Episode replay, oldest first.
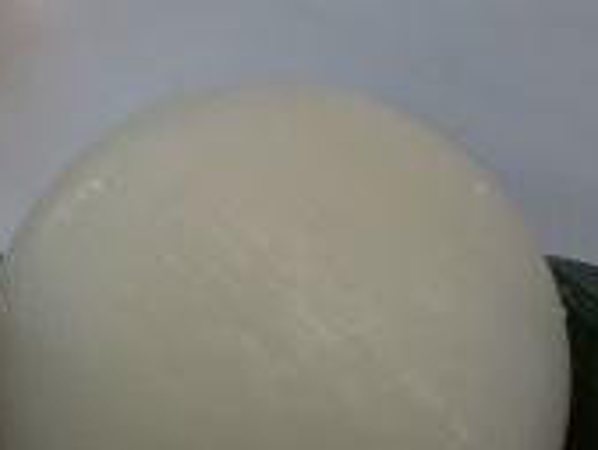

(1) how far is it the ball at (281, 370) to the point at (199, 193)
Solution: ~1.9 centimeters
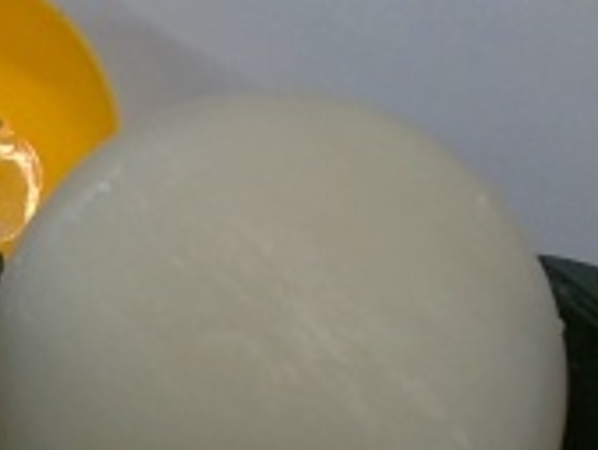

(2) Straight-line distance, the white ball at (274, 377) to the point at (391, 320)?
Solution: ~1.3 centimeters
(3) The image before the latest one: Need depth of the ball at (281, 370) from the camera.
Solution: ~7.3 centimeters
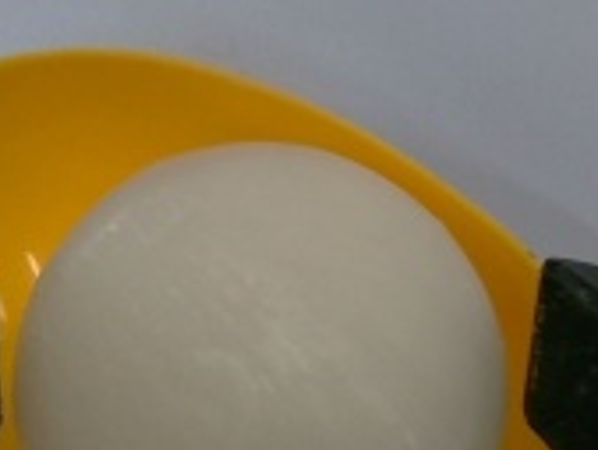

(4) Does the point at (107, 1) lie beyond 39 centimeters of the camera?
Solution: no
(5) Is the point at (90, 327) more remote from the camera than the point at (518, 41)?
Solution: no
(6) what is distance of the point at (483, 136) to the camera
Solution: ~17.9 centimeters
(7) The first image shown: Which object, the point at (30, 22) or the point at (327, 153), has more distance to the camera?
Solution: the point at (30, 22)
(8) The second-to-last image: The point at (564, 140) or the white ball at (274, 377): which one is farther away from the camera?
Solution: the point at (564, 140)
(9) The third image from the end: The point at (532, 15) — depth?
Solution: ~17.4 centimeters
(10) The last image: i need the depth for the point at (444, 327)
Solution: ~8.8 centimeters
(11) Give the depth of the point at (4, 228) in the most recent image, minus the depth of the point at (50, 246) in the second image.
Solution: 5.3 centimeters
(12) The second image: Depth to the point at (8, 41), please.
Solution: ~18.4 centimeters
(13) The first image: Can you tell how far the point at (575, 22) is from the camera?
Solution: ~17.3 centimeters
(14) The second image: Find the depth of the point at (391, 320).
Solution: ~7.6 centimeters
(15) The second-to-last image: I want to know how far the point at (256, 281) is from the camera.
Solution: ~7.4 centimeters
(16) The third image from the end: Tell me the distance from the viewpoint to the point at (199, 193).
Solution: ~7.7 centimeters
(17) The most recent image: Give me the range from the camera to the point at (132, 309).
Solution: ~9.1 centimeters
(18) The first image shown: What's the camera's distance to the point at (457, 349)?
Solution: ~7.7 centimeters
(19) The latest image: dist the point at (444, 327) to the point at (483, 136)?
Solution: ~9.9 centimeters
